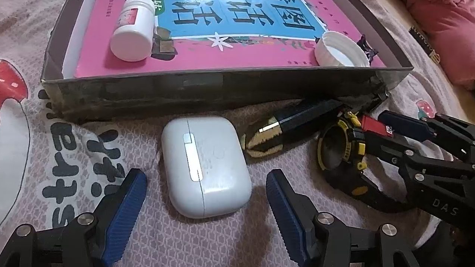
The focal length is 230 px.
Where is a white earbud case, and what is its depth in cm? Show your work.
Position in the image: (206, 166)
Edges: (165, 172), (245, 159)
Apparent size = sqrt((245 - 165)^2 + (172 - 159)^2) = 81 px
Actual size: about 4.2 cm
Depth = focal length * actual size / apparent size = 230 * 4.2 / 81 = 11.9 cm
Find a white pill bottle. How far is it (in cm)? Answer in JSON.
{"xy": [134, 29], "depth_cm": 12.5}
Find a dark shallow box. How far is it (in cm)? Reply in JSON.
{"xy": [212, 88], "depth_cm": 12.6}
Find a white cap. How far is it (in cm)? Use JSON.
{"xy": [341, 49], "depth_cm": 17.8}
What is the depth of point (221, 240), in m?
0.107
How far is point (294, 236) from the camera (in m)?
0.074
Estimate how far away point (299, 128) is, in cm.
13.9
